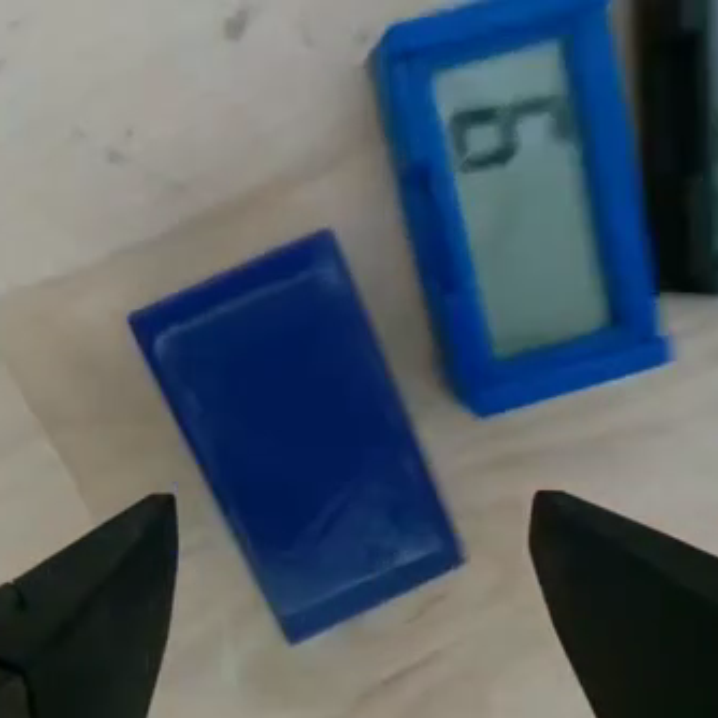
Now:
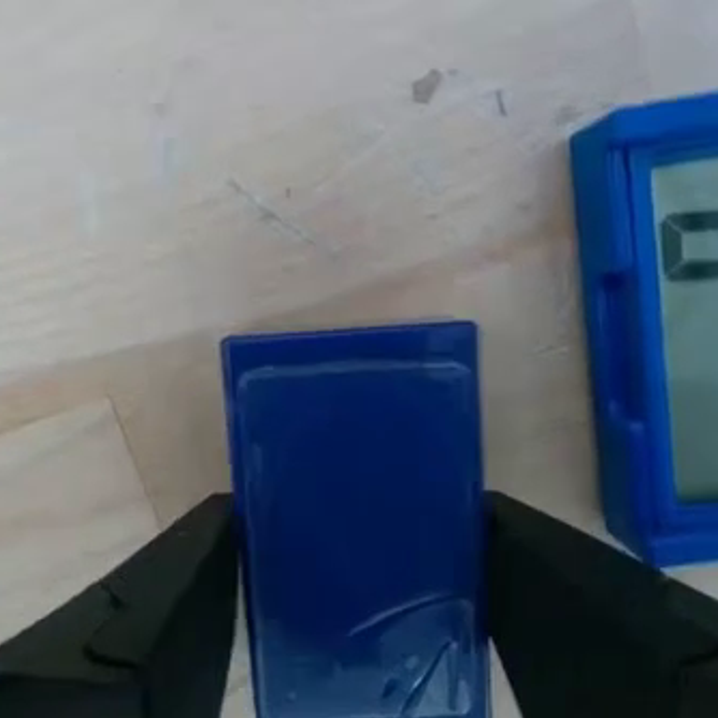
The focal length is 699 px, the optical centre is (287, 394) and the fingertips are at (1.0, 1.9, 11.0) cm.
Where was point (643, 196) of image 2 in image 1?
[428, 99]
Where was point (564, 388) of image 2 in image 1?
[394, 274]
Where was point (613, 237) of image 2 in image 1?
[409, 137]
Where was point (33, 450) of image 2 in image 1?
out of view
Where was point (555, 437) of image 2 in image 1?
[399, 320]
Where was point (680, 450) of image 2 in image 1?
[493, 313]
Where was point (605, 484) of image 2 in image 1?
[442, 353]
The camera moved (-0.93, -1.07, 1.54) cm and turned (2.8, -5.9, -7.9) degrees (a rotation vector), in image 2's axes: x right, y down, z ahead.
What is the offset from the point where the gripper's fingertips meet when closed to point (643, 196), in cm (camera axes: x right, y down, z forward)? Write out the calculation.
Same point in image 1: (428, 99)
Lens distortion: small
Without the rotation = (428, 99) rotated by (-2.8, 5.9, 7.9) degrees = (539, 158)
Parallax in x = 539 − 643 = -104 px
Pixels from centre = 539 − 287 = 252 px
Depth = (focal length × move right − pixels from centre × move ahead) ÷ parallax = (699 × (-0.93) − 252 × 1.54) ÷ (-104) = (-650.07 − 388.08) ÷ (-104) = -1038.15 ÷ (-104) = 10.0 cm
Right of the camera = (x − centre x) × depth ÷ focal length = (643 − 287) × 10.0 ÷ 699 = 5.1 cm
Down from the camera = (y − centre y) × depth ÷ focal length = (196 − 394) × 10.0 ÷ 699 = -2.8 cm
From the fingertips = (right, down, depth) − fingertips = (5.1, -2.8, 10.0) − (1.0, 1.9, 11.0) = (4.1, -4.7, -1.0) cm
Between the fingers? no
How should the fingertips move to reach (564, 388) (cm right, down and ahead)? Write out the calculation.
Same point in image 1: (394, 274)
Lens distortion: small
Without the rotation = (394, 274) rotated by (-2.8, 5.9, 7.9) degrees = (481, 328)
Parallax in x = 481 − 564 = -83 px
Pixels from centre = 481 − 287 = 194 px
Depth = (focal length × move right − pixels from centre × move ahead) ÷ parallax = (699 × (-0.93) − 194 × 1.54) ÷ (-83) = (-650.07 − 298.76) ÷ (-83) = -948.83 ÷ (-83) = 11.4 cm
Right of the camera = (x − centre x) × depth ÷ focal length = (564 − 287) × 11.4 ÷ 699 = 4.5 cm
Down from the camera = (y − centre y) × depth ÷ focal length = (388 − 394) × 11.4 ÷ 699 = -0.1 cm
From the fingertips = (right, down, depth) − fingertips = (4.5, -0.1, 11.4) − (1.0, 1.9, 11.0) = (3.5, -2.0, 0.4) cm
Between the fingers? maybe
